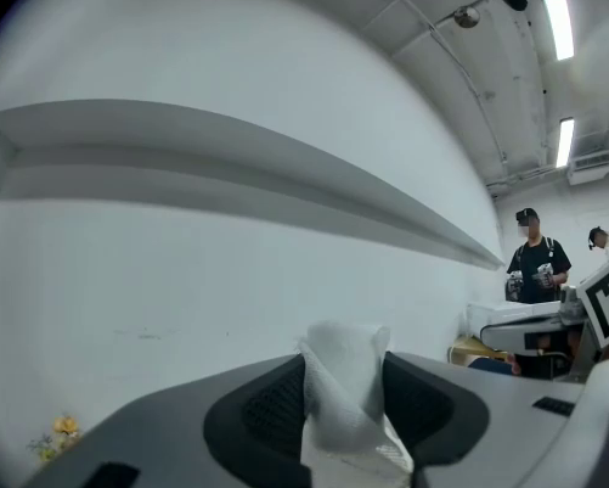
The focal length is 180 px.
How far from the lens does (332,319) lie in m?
0.525

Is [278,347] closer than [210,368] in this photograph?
No

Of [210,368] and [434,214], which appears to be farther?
[434,214]

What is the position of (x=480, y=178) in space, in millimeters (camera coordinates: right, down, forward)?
(2830, -1205, 2140)

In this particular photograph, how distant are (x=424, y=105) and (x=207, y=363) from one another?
2.085 metres

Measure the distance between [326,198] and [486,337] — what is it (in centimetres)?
58.1

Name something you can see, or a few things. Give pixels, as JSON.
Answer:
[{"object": "wad", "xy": [339, 409]}]

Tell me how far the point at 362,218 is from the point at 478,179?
2699 mm

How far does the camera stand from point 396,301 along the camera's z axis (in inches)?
27.11

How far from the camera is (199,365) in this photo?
34.1cm

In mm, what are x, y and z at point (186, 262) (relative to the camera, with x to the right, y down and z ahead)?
(-269, 36, 392)

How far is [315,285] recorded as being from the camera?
530mm

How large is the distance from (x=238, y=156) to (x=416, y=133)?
933 mm

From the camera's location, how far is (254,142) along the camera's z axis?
1.371 ft

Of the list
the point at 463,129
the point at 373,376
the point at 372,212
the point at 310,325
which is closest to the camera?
the point at 373,376

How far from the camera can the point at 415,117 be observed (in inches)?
35.54

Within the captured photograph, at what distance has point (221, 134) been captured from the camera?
0.386 meters

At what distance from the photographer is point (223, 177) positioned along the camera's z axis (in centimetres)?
47.8
